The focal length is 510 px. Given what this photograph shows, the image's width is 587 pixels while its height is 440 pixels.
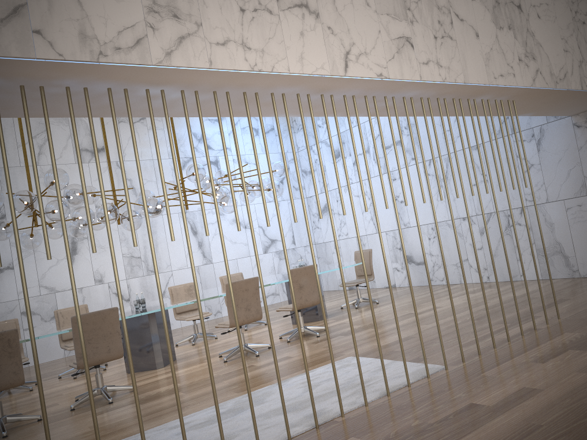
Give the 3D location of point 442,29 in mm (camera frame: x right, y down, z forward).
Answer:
(1358, -1737, 4674)

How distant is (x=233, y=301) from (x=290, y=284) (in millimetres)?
474

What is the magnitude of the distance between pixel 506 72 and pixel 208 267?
813 cm

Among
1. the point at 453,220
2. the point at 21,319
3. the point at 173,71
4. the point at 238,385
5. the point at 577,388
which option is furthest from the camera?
the point at 21,319

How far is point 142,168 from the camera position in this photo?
11186 millimetres

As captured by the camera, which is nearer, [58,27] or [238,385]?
[58,27]

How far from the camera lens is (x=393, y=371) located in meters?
4.65

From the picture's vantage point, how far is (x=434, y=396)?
3.83m

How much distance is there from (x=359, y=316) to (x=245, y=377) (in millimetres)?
5122

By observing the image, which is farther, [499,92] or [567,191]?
[567,191]

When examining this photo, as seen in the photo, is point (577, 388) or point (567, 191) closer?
point (577, 388)

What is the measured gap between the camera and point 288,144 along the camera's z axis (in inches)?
532

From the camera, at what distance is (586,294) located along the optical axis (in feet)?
21.7

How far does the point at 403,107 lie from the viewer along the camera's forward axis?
5264mm

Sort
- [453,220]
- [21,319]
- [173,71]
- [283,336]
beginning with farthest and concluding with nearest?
[21,319], [283,336], [453,220], [173,71]

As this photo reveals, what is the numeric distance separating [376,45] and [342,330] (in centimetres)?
431

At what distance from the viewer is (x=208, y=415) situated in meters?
4.33

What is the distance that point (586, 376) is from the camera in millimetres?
3666

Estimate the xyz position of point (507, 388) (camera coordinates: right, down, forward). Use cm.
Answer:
(156, 123, 373)

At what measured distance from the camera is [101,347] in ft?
18.4

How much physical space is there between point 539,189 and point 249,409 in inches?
251

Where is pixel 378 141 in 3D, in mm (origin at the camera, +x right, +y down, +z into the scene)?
(1867, -1728, 11223)

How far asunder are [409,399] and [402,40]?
2922 millimetres
